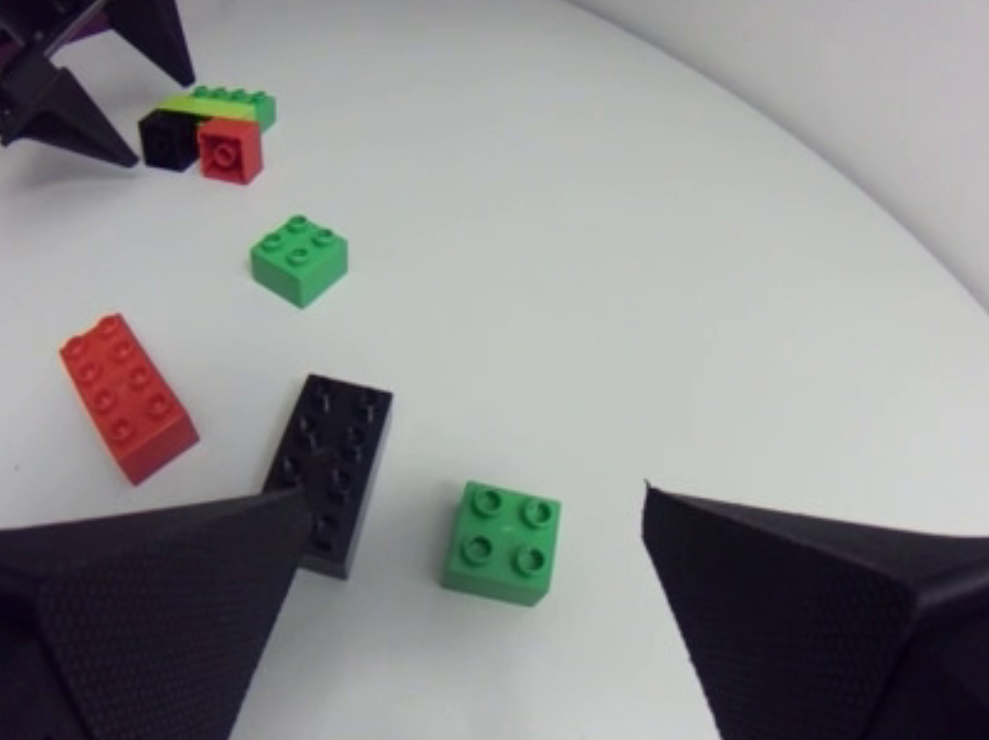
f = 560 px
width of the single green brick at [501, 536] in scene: 3.1 centimeters
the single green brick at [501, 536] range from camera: 16.6 centimeters
